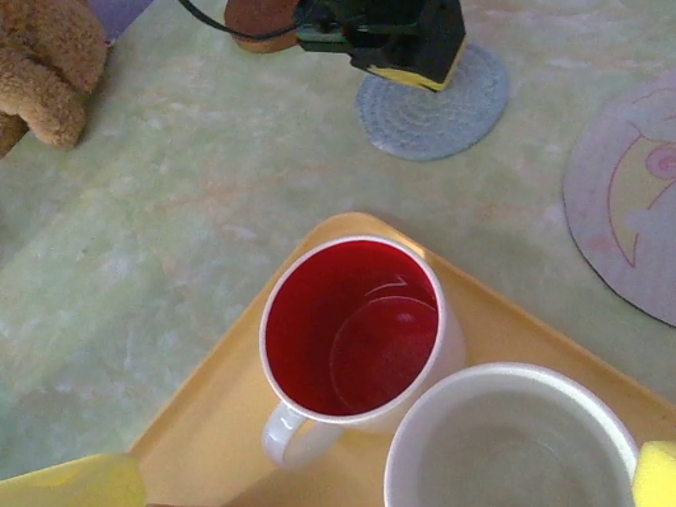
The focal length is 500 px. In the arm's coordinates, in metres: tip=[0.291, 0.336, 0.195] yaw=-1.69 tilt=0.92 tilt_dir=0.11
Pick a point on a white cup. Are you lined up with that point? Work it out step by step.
White cup: at (515, 480)
Going straight down, the gripper lands at: (489, 496)
Gap right in the picture ~ 0.013 m
Gap up in the picture ~ 0.007 m
Picture right, in the arm's axes = (cos(yaw), sin(yaw)) = (cos(-1.69), sin(-1.69)) = (-0.119, -0.993)
Picture up, in the arm's axes = (-sin(yaw), cos(yaw)) = (0.993, -0.119)
Move = gap right * picture right + gap up * picture up = 0.013 * (-0.119, -0.993) + 0.007 * (0.993, -0.119) = (0.005, -0.014) m
Goal = tip + move = (0.291, 0.336) + (0.005, -0.014) = (0.296, 0.322) m
Length of the move = sqrt(0.005**2 + (-0.014)**2) = 0.015 m
Lined up (within 0.02 m)? 0.015 < 0.02, so yes
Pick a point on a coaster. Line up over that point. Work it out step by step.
Coaster: at (439, 106)
Going straight down, the gripper lands at: (489, 496)
Gap right in the picture ~ -0.006 m
Gap up in the picture ~ 0.250 m
Picture right, in the arm's axes = (cos(yaw), sin(yaw)) = (cos(-1.69), sin(-1.69)) = (-0.119, -0.993)
Picture up, in the arm's axes = (-sin(yaw), cos(yaw)) = (0.993, -0.119)
Move = gap right * picture right + gap up * picture up = -0.006 * (-0.119, -0.993) + 0.250 * (0.993, -0.119) = (0.249, -0.024) m
Goal = tip + move = (0.291, 0.336) + (0.249, -0.024) = (0.540, 0.312) m
Length of the move = sqrt(0.249**2 + (-0.024)**2) = 0.250 m
Lined up to begin with (within 0.02 m)? 0.250 >= 0.02, so no
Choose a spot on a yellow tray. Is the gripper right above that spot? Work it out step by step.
Yellow tray: at (197, 417)
Going straight down, the gripper lands at: (489, 496)
Gap right in the picture ~ -0.174 m
Gap up in the picture ~ 0.051 m
Picture right, in the arm's axes = (cos(yaw), sin(yaw)) = (cos(-1.69), sin(-1.69)) = (-0.119, -0.993)
Picture up, in the arm's axes = (-sin(yaw), cos(yaw)) = (0.993, -0.119)
Move = gap right * picture right + gap up * picture up = -0.174 * (-0.119, -0.993) + 0.051 * (0.993, -0.119) = (0.071, 0.167) m
Goal = tip + move = (0.291, 0.336) + (0.071, 0.167) = (0.362, 0.503) m
Length of the move = sqrt(0.071**2 + 0.167**2) = 0.181 m
Lined up (within 0.02 m)? 0.181 >= 0.02, so no
